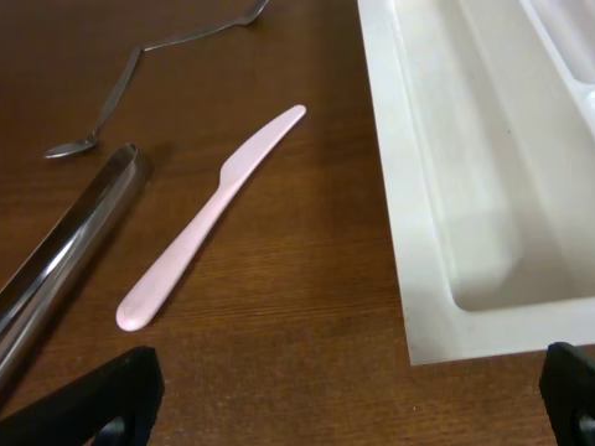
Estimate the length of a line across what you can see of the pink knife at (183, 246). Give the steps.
Real span ≈ 16.4 cm
Edge pixels: (123, 328), (283, 113)
Span in pixels = √((283 - 123)² + (328 - 113)²) = 268 px
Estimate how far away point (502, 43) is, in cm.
25.5
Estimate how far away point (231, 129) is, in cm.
28.2
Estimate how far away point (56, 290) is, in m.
0.219
